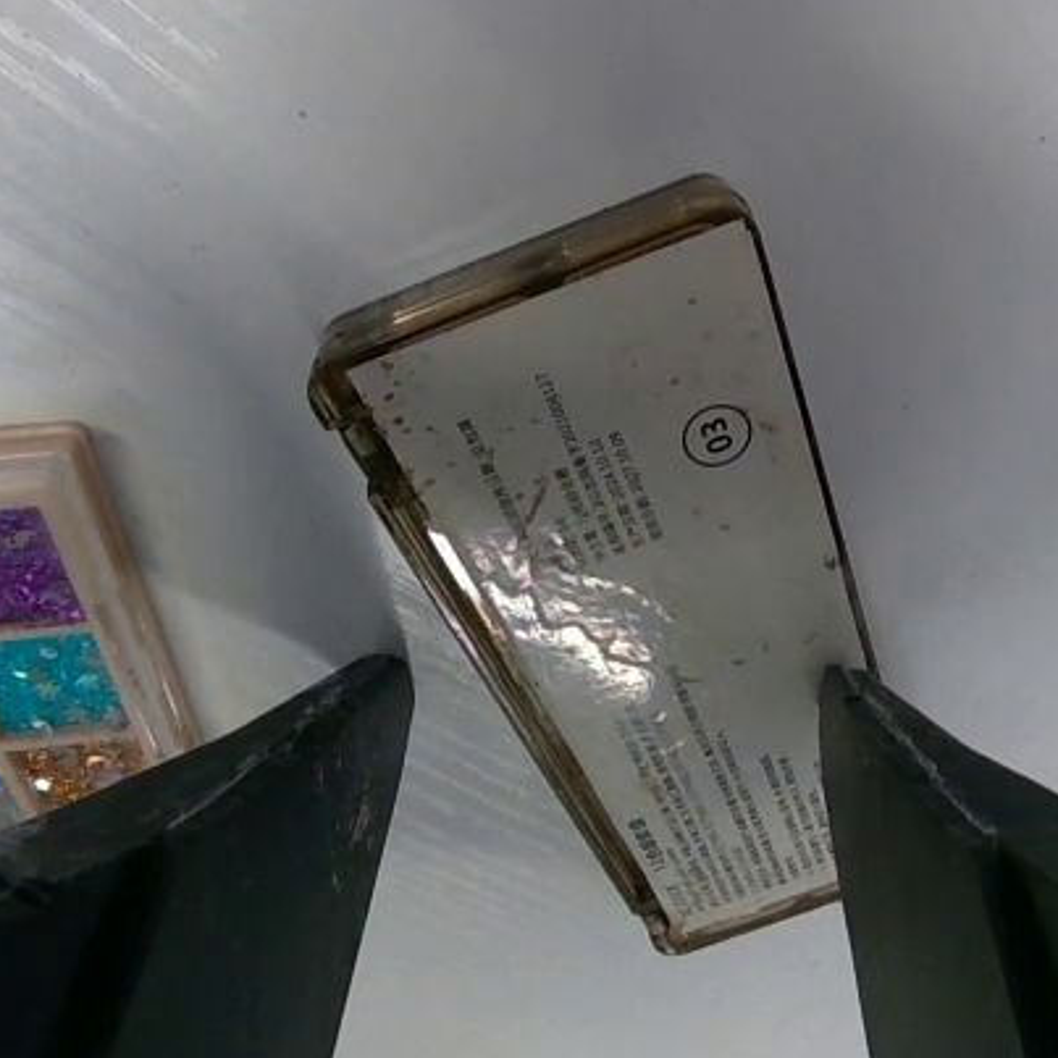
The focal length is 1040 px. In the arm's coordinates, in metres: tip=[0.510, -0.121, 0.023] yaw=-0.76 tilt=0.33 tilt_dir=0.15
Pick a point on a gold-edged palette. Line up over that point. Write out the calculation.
Gold-edged palette: pixel (605, 544)
Going straight down, the gripper lands at: (604, 681)
Error right in the picture: about 0.000 m
Error up in the picture: about 0.028 m
Picture right, in the arm's axes = (cos(yaw), sin(yaw)) = (cos(-0.76), sin(-0.76)) = (0.725, -0.689)
Picture up, in the arm's axes = (-sin(yaw), cos(yaw)) = (0.689, 0.725)
Move = error right * picture right + error up * picture up = 0.000 * (0.725, -0.689) + 0.028 * (0.689, 0.725) = (0.019, 0.020) m
Goal = tip + move = (0.510, -0.121) + (0.019, 0.020) = (0.529, -0.101) m
Length of the move = sqrt(0.019^2 + 0.020^2) = 0.028 m
Lined up before the move (within 0.02 m)? 0.028 >= 0.02, so no
